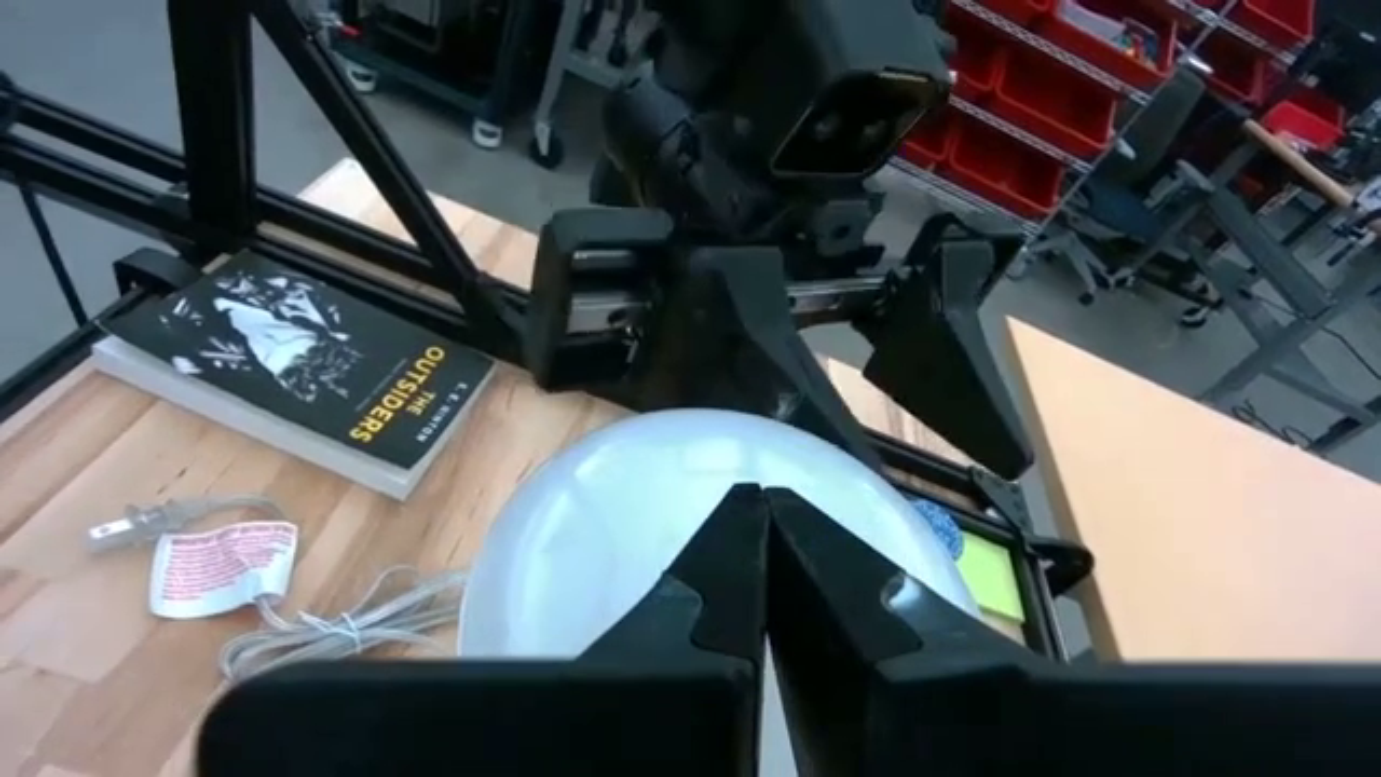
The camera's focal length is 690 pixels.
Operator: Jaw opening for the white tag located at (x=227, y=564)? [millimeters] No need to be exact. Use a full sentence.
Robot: The white tag located at (x=227, y=564) is approximately 45 millimetres in width.
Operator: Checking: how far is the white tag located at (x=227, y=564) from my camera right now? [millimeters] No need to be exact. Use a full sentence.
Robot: Measured from the camera, the white tag located at (x=227, y=564) is 361 millimetres away.
